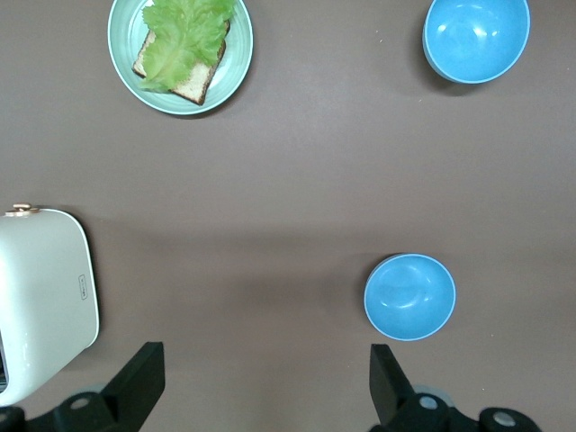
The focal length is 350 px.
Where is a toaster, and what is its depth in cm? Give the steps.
Position in the image: (49, 303)
Edge pixels: (49, 209), (49, 379)
Span in the image = 379 - 209 = 170 px
Real span ~ 23.5 cm
Depth = focal length * real span / span in the image = 350 * 23.5 / 170 = 48.4 cm
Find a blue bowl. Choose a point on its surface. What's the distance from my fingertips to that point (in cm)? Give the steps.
Where the fingertips would meet: pixel (268, 351), depth ~ 16.4 cm
Blue bowl: pixel (410, 290), depth ~ 55.1 cm
Forward = object depth - fingertip depth = 55.1 - 16.4 = 38.7 cm
Right of the fingertips ~ 20.0 cm
Down from the fingertips ~ 4.9 cm
Total distance = sqrt(forward**2 + right**2 + down**2) = sqrt(38.7**2 + 20.0**2 + 4.9**2) = 43.8 cm
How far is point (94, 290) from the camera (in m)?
0.547
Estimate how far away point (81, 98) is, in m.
0.509
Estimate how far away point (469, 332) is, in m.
0.571
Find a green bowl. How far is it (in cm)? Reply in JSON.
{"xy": [127, 26], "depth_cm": 48.3}
